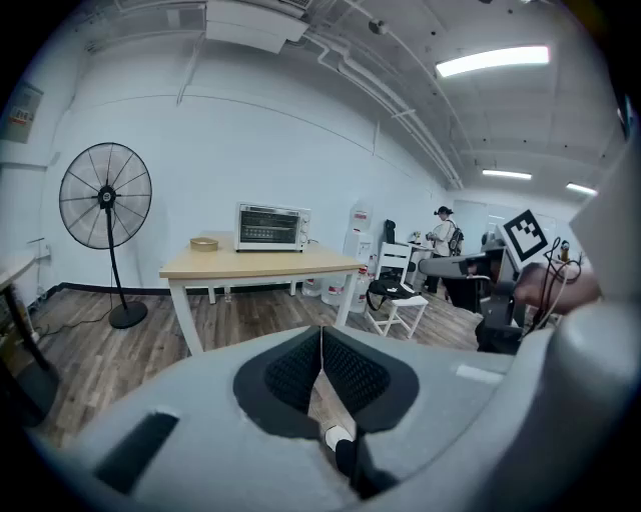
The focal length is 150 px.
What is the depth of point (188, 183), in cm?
108.6
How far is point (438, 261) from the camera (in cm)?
18.2
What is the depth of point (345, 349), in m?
0.080
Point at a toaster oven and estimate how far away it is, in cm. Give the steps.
Position in the image: (271, 227)
Endpoints: (236, 226), (308, 231)
Size in the image = √((308 - 236)² + (231 - 226)²) = 72 px
Real size ≈ 41.0 cm
Depth = focal length · real size / size in the image = 150 · 41.0 / 72 = 85.4 cm
